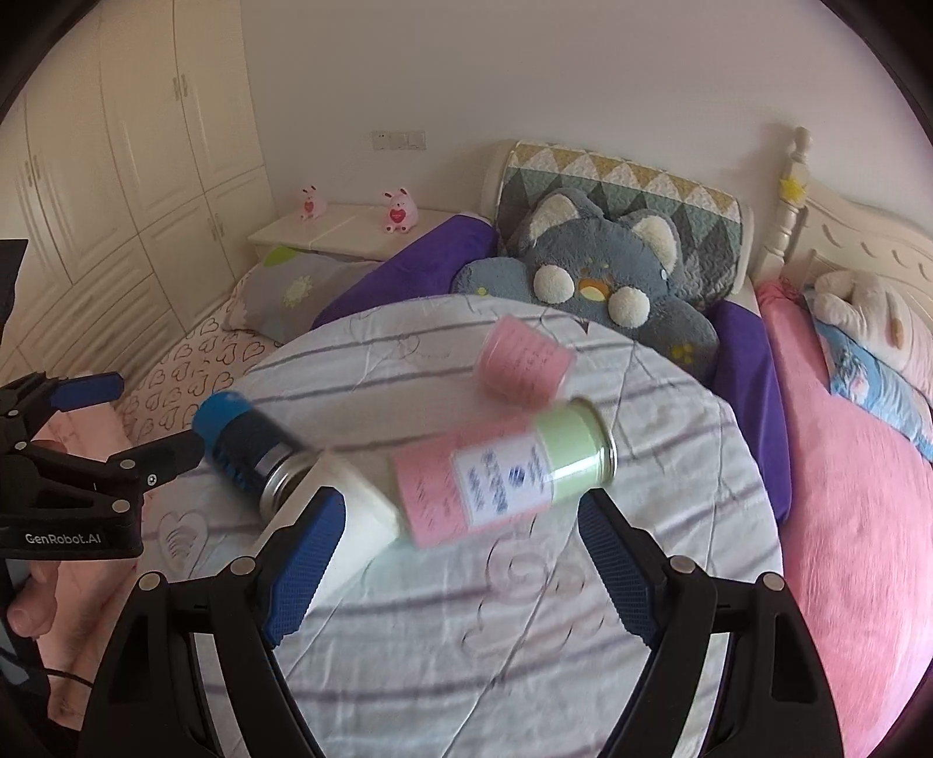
Query: Wider than 3.2 centimeters? I mean the pink cup at pixel (523,364). True or false?
Result: true
Query: Which object has the greater depth, the heart-print mattress at pixel (211,356) or the pink cup at pixel (523,364)?
Result: the heart-print mattress
